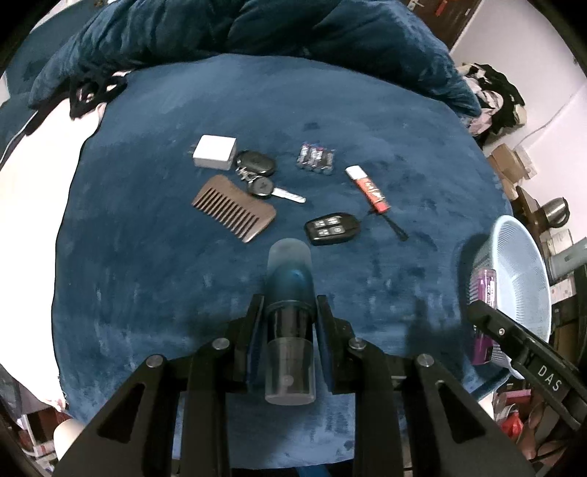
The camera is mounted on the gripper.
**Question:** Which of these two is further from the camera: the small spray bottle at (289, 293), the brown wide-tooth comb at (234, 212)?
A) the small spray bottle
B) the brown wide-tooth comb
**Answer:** B)

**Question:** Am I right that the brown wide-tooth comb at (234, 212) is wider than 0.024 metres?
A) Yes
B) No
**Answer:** A)

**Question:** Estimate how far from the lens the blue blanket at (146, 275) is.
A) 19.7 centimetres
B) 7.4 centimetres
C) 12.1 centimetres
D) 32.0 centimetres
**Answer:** A)

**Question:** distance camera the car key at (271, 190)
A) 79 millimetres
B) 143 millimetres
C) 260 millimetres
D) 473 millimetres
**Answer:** C)

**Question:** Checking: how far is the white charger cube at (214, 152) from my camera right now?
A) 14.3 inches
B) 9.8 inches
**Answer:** B)

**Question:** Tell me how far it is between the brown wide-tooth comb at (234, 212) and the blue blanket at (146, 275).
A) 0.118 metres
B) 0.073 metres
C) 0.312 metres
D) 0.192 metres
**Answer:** A)

